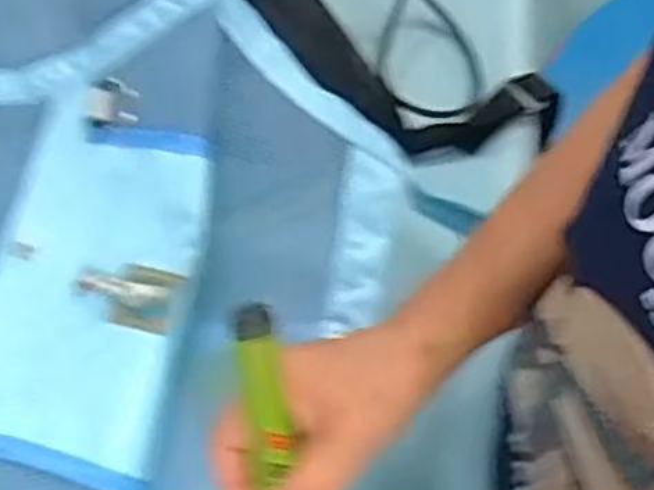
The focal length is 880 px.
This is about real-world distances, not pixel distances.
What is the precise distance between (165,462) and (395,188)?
0.194 m

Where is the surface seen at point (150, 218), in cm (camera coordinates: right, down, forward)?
(-10.3, -1.6, 51.8)

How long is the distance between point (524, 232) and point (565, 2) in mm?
414

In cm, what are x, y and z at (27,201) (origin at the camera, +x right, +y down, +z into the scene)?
(-18.3, -2.7, 54.0)

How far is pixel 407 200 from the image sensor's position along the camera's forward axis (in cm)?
49.6

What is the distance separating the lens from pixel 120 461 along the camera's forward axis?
1.571 feet

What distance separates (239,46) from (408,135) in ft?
0.422

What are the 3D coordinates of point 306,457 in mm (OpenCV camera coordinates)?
(-8, 87, 371)

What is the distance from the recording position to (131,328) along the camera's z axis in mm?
491

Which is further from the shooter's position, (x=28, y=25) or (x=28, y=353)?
(x=28, y=25)

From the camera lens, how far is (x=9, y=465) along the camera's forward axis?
0.474 m

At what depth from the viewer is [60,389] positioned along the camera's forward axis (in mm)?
486

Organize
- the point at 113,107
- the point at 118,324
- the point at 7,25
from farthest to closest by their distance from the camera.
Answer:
1. the point at 7,25
2. the point at 113,107
3. the point at 118,324

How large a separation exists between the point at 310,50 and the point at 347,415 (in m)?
0.276

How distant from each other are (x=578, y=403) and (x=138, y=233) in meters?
0.297

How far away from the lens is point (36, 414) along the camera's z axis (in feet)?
1.583

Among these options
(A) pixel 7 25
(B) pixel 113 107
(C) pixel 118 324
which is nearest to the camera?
(C) pixel 118 324

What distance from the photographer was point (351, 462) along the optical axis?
370 millimetres

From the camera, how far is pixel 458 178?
583 mm

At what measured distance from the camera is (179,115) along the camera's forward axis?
0.551 metres

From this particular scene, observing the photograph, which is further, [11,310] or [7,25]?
[7,25]

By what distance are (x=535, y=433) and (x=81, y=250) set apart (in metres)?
0.289
